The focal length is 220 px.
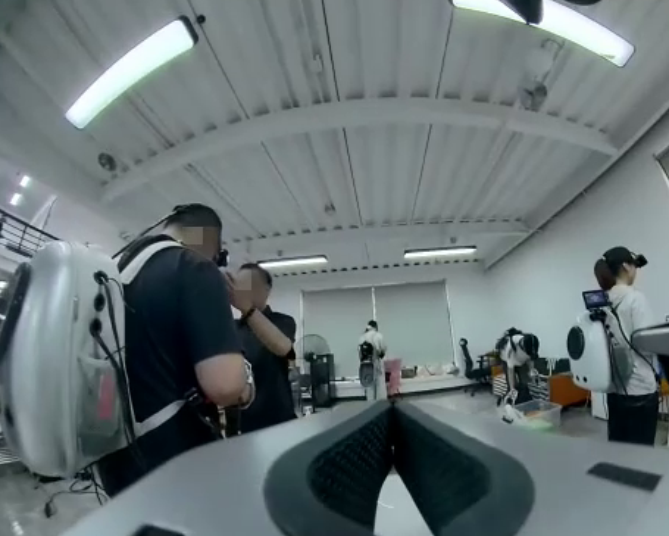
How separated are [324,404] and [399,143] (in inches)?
170.16

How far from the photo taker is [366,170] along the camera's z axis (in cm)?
219.7

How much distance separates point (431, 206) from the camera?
270.5 cm

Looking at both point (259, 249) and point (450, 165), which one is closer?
point (450, 165)

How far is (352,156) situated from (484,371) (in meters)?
4.326

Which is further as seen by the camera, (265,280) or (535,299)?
(535,299)

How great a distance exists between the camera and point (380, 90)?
4.572 feet

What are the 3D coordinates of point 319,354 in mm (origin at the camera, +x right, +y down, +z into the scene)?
(-312, 1591, 3987)

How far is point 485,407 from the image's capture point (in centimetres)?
250.4

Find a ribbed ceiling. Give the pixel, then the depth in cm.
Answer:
(355, 140), 185.5 cm

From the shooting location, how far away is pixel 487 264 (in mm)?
4159

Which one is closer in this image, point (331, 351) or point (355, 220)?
point (355, 220)

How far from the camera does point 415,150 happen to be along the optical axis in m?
1.905

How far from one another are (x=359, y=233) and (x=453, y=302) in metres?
2.807

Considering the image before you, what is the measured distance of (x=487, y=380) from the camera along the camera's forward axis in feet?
10.860

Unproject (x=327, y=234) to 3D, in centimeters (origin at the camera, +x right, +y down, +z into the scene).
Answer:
(-11.4, -49.3, 334.8)

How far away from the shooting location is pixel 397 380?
378.5 centimetres

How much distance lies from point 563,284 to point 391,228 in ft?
8.828
